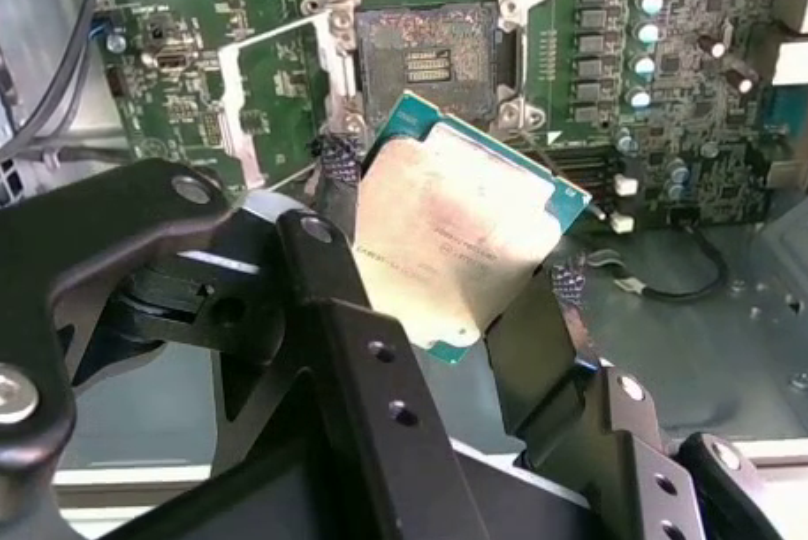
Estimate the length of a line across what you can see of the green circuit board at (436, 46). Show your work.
Actual span: about 27.7 cm
Edge pixels: (103, 46), (748, 46)
Apparent span = 748 - 103 = 645 px
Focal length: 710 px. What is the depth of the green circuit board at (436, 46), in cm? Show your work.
Depth = focal length * actual span / apparent span = 710 * 27.7 / 645 = 30.5 cm
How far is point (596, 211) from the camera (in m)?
0.337
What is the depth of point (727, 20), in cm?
29.1
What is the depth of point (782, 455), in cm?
22.8
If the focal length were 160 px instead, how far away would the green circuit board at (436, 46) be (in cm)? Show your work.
Depth = focal length * actual span / apparent span = 160 * 27.7 / 645 = 6.9 cm
